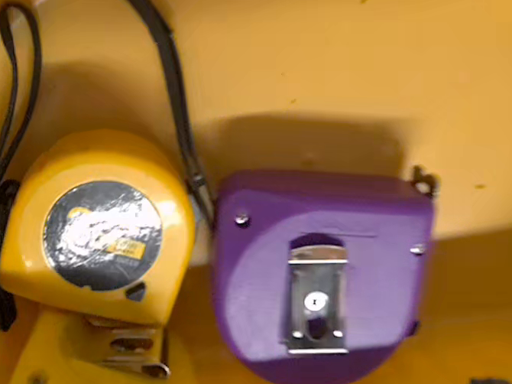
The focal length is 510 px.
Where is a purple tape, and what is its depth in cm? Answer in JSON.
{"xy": [318, 275], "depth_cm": 16.5}
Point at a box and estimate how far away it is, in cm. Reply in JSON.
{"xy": [500, 38], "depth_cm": 18.8}
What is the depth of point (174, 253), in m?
0.164
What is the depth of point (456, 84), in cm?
18.9
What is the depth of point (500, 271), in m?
0.202
